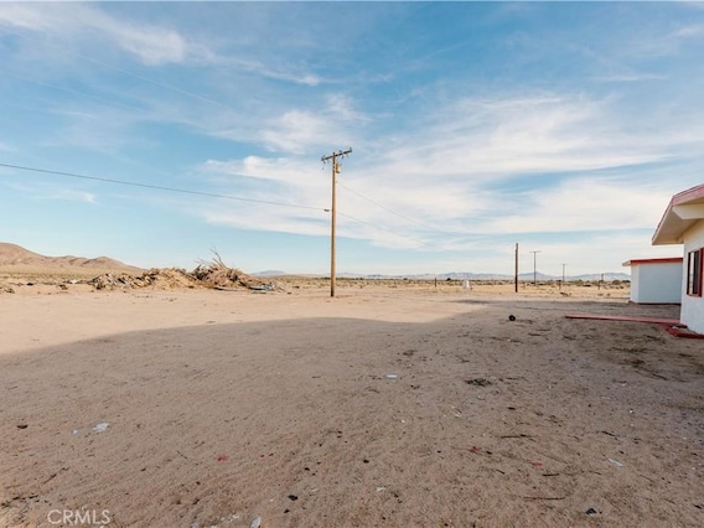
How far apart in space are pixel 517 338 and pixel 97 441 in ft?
28.0

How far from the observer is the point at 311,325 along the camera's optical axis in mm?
11226

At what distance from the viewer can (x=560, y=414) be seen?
441cm

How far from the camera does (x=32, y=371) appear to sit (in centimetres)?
584

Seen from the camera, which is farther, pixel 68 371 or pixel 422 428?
pixel 68 371

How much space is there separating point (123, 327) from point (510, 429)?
9.72 metres

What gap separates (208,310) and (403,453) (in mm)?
12720

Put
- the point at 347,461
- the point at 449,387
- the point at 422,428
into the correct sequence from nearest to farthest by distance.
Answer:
the point at 347,461 → the point at 422,428 → the point at 449,387

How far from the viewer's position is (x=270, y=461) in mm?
3250

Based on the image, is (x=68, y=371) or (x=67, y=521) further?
(x=68, y=371)

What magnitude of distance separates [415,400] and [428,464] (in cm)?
156

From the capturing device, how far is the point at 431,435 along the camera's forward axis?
3.77 meters

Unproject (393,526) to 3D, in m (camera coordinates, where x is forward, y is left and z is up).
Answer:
(2.48, -0.26, -1.68)

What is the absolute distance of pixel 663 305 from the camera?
19.8 metres

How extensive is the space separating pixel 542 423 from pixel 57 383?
6196 mm

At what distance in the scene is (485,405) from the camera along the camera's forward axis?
4.66 meters

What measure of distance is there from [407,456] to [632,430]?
8.10 feet

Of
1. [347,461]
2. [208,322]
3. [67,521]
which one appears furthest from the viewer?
[208,322]

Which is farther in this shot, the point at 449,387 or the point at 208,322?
the point at 208,322

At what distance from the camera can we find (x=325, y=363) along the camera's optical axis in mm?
6579

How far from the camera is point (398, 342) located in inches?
341

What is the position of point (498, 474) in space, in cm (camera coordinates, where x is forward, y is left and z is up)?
(309, -116, -167)

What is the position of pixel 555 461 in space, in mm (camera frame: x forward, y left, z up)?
(3298, -1720, -1676)
